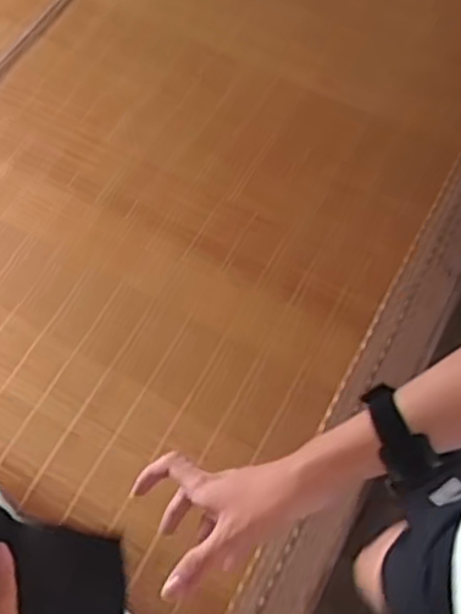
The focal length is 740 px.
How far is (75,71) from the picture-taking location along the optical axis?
1.333 m

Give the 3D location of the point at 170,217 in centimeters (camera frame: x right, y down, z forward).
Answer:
(-9.4, -14.2, 115.4)

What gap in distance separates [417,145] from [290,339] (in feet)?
1.285

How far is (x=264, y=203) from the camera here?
113.2 centimetres

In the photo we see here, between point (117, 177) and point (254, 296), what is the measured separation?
316mm

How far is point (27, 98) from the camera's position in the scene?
1.311 metres

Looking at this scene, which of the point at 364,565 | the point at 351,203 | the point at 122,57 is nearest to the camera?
the point at 364,565

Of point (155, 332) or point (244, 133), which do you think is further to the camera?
point (244, 133)

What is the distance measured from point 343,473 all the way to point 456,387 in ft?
0.325

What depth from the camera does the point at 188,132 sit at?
1.220 meters

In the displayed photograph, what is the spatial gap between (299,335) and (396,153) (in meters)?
0.340

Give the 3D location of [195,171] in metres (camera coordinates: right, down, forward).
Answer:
(-0.056, -0.222, 1.191)

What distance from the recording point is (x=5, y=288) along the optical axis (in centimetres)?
112.4

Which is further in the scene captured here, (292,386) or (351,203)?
(351,203)

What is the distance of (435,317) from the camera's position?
41.55 inches

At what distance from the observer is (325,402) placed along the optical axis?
3.380 ft

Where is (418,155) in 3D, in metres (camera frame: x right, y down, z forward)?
(0.309, -0.248, 1.177)

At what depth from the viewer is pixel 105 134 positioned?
1.234 metres

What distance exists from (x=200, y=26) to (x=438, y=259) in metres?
0.608

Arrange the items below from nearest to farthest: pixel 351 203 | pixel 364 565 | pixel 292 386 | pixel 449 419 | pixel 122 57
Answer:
pixel 449 419
pixel 364 565
pixel 292 386
pixel 351 203
pixel 122 57

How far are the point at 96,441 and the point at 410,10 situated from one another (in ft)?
2.861

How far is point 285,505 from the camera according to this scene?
1.741ft

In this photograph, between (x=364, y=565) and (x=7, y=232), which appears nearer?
(x=364, y=565)
